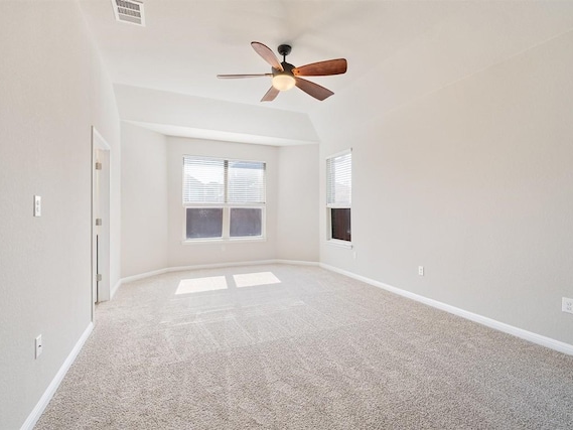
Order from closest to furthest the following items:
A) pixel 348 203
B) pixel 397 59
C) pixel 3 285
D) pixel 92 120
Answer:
pixel 3 285, pixel 92 120, pixel 397 59, pixel 348 203

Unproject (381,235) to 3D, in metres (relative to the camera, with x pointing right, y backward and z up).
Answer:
(1.42, -4.26, -0.30)

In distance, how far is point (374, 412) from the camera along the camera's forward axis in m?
1.64

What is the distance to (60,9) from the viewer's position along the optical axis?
202 centimetres

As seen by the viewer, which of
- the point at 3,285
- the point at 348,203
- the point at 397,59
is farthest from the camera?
the point at 348,203

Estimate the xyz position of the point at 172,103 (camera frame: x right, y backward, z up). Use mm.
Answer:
(-1771, -4429, 1742)

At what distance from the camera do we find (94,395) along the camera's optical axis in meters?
1.81

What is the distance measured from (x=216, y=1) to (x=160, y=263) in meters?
4.28

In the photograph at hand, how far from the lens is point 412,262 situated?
12.2 feet

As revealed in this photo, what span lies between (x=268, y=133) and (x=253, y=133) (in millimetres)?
295

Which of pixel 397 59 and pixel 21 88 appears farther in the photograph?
pixel 397 59

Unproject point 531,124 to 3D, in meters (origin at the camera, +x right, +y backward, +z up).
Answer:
(2.14, -2.48, 0.79)

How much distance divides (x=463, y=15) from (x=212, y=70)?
2.77 meters

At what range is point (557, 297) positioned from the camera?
7.69 feet

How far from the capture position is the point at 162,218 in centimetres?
530

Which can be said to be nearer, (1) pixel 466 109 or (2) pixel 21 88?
(2) pixel 21 88

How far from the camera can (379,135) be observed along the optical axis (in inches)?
168

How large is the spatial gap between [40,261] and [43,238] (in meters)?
0.14

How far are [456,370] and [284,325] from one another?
4.96 ft

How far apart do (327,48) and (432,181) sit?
78.0 inches

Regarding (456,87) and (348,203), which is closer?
(456,87)

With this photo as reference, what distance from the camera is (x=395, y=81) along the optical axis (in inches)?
141

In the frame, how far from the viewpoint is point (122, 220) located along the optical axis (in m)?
4.52
